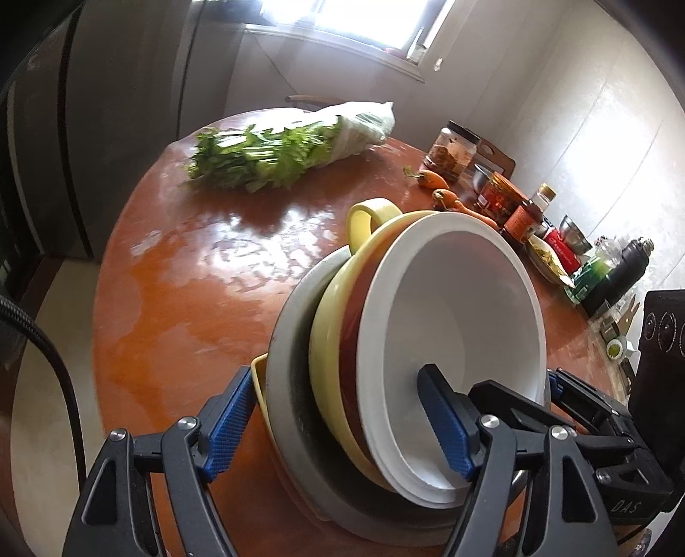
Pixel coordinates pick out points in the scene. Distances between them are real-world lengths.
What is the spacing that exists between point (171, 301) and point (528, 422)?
20.1 cm

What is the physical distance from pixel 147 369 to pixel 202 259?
0.295 ft

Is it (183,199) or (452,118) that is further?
(452,118)

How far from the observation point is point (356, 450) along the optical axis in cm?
7.2

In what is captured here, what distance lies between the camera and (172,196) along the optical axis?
0.20 metres

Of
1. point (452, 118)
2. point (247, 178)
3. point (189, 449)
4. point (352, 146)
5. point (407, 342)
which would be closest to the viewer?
point (189, 449)

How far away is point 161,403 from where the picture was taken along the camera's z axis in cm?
10.8

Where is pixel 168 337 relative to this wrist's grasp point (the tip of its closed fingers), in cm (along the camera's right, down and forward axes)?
(-10.1, -1.2, 0.0)

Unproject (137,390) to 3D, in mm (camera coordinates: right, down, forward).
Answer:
(-110, 50, 105)

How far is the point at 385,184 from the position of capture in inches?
14.72

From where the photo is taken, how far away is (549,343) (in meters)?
0.29

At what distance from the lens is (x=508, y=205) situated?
43.5 centimetres

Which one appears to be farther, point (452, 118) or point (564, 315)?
point (452, 118)

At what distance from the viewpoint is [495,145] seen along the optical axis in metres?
1.23

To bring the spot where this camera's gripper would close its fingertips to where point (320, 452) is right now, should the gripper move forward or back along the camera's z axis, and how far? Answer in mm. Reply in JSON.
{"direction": "back", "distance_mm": 52}

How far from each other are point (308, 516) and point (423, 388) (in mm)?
88

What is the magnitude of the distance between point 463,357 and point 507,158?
1546 mm

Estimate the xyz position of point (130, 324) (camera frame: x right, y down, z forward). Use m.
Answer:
(-0.129, 0.016, 0.123)

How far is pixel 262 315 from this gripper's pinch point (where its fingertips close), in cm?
6.5

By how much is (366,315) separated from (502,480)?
61 mm

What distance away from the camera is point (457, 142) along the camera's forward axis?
1.580 feet

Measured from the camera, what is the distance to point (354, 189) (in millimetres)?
323

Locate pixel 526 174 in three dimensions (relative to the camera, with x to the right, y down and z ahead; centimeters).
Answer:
(102.8, -68.7, 105.0)

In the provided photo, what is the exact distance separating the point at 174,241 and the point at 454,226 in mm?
193

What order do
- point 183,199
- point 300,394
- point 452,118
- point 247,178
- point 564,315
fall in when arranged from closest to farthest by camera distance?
1. point 300,394
2. point 183,199
3. point 247,178
4. point 564,315
5. point 452,118

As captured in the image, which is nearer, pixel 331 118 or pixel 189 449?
pixel 189 449

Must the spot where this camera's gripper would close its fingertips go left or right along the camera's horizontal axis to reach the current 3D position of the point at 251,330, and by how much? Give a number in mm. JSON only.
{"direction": "left", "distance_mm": 54}
